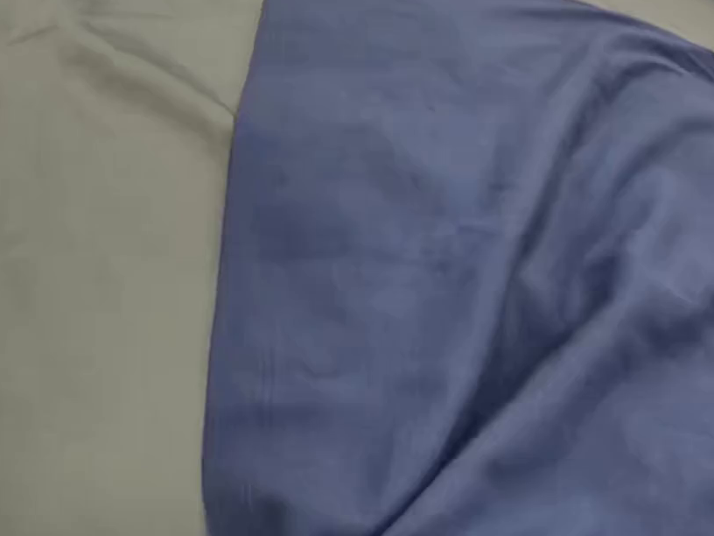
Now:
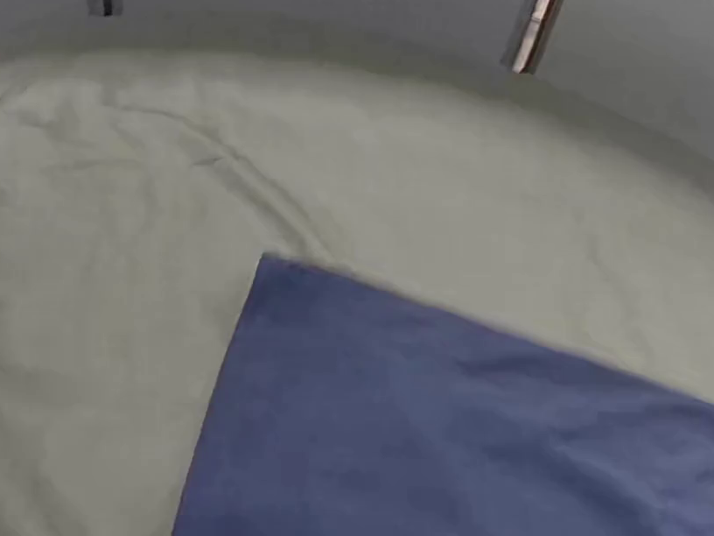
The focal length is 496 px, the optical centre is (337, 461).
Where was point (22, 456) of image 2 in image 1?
[145, 45]
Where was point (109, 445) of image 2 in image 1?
[219, 32]
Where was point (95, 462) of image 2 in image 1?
[208, 40]
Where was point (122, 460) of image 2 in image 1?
[230, 37]
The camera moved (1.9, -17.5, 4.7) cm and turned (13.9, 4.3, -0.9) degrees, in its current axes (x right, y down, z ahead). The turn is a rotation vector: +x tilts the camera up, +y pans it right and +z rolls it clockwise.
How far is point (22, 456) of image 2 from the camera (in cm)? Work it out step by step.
Match in image 1: (145, 45)
Lens distortion: too large to triangulate
Depth by eye ~ 18.9 cm
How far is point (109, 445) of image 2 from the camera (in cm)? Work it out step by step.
Match in image 1: (219, 32)
Lens distortion: too large to triangulate
Depth by eye ~ 19.9 cm
